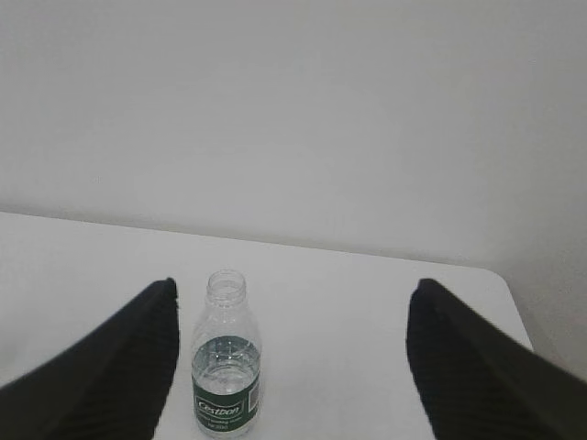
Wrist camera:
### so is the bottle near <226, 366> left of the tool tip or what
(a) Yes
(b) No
(a)

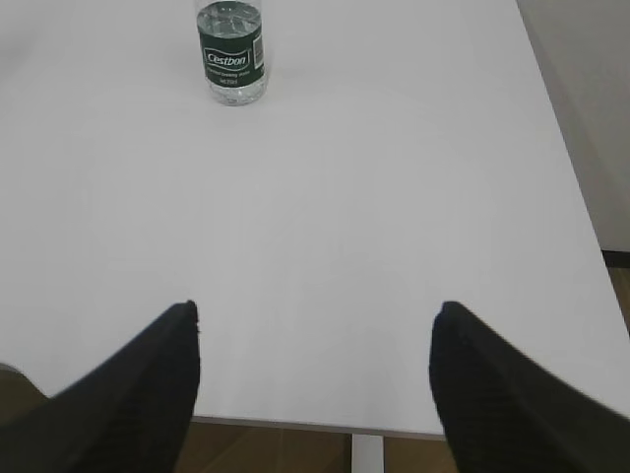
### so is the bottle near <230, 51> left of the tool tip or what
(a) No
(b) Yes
(b)

